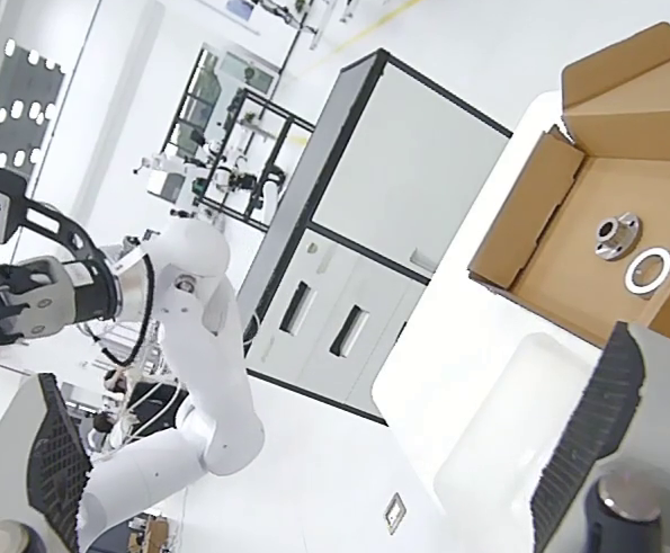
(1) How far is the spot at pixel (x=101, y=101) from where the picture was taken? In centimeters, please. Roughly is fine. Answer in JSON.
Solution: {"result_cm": 580}
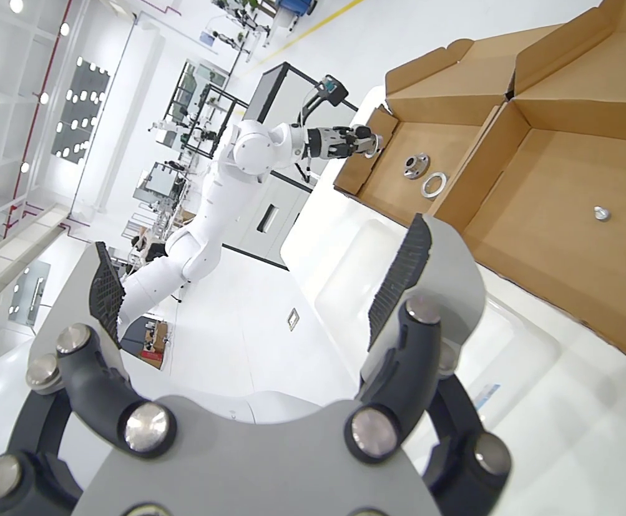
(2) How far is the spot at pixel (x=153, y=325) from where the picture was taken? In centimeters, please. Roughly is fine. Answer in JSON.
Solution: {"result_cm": 477}
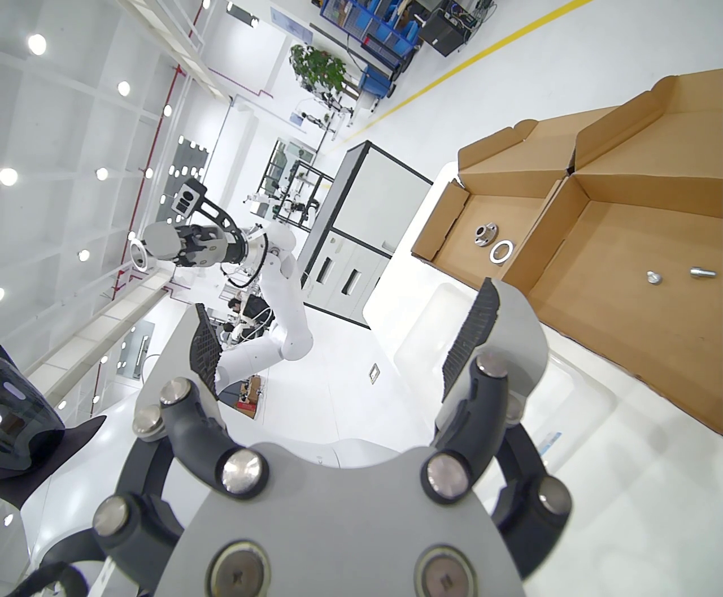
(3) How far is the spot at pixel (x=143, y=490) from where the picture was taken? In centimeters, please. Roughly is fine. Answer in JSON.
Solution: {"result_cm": 6}
